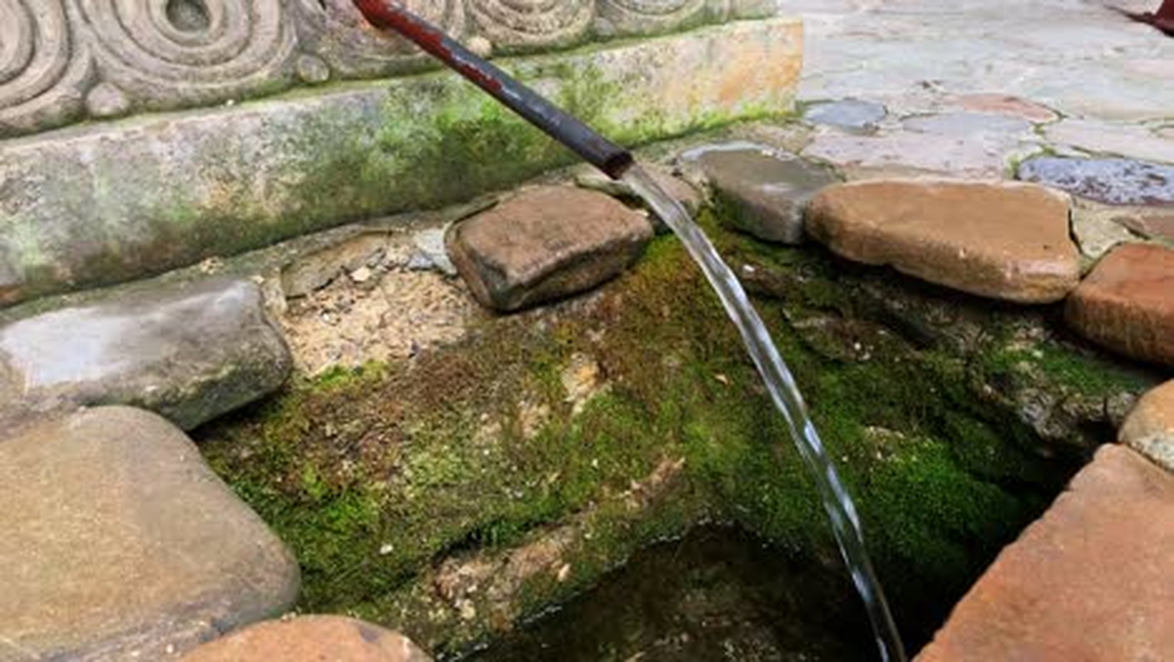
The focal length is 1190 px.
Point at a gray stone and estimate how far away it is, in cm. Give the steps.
Pixel: (545, 246)
Opposite edges: (455, 262), (650, 226)
Size in pixels = √((650 − 455)² + (262 − 226)²) = 198 px
True size ≈ 21.6 cm
Distance = focal length × true size ÷ size in pixels = 1190 × 21.6 ÷ 198 = 129.8 cm
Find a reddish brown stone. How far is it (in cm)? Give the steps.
Pixel: (954, 234)
Opposite edges: (809, 209), (1077, 254)
Size in pixels = √((1077 − 809)² + (254 − 209)²) = 272 px
True size ≈ 29.2 cm
Distance = focal length × true size ÷ size in pixels = 1190 × 29.2 ÷ 272 = 127.8 cm
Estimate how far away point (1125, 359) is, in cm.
119.6
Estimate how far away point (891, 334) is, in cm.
134.4
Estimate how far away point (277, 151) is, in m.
1.262
